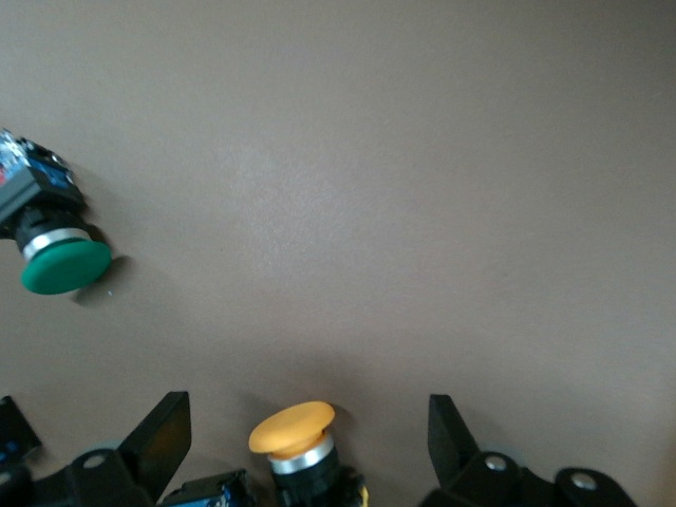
Sorting the green cap near (67, 266) and the yellow button near (294, 430) by pixel row counted from the top, smallest first, which ends up first in the list: the green cap near (67, 266) or the yellow button near (294, 430)? Return JSON.
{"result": "the green cap"}
With y growing downward, would a filter keeping objects whose y is greater than the y of the green cap near (67, 266) keep the yellow button near (294, 430)? Return JSON.
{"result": "yes"}
If the camera pans steadily, which direction, right or left, makes the green cap near (67, 266) drop out of view soonest? Return JSON.
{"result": "right"}
If you listed the objects in the order a Hebrew reader scans a line, which comes last, the green cap near (67, 266) or the yellow button near (294, 430)? Return JSON.
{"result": "the green cap"}
